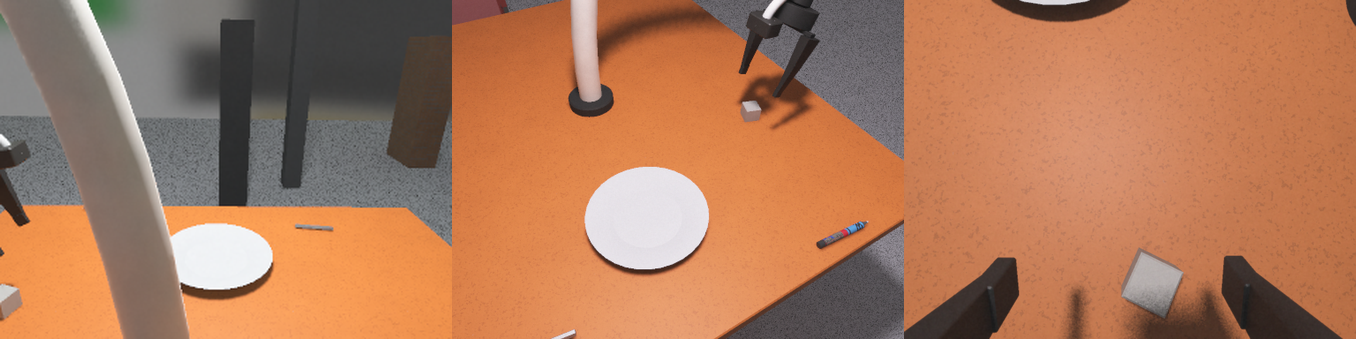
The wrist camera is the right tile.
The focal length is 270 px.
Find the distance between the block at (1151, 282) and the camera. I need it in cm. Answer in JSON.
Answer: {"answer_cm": 16.4}
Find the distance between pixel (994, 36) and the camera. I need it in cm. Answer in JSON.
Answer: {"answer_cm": 22.4}
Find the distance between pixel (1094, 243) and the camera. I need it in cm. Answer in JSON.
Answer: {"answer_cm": 19.6}
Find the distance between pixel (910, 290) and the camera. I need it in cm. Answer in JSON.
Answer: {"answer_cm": 18.6}
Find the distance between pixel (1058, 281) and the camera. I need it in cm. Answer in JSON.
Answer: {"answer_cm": 19.0}
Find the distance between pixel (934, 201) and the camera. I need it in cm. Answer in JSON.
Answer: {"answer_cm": 19.8}
